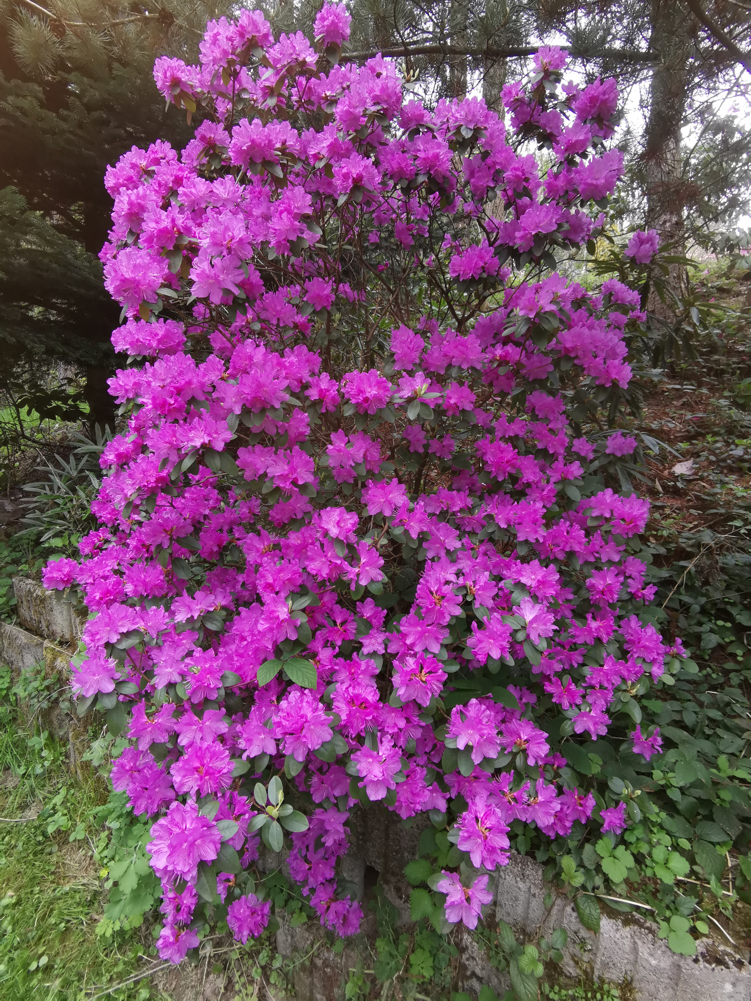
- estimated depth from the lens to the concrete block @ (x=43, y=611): 134.7 centimeters.
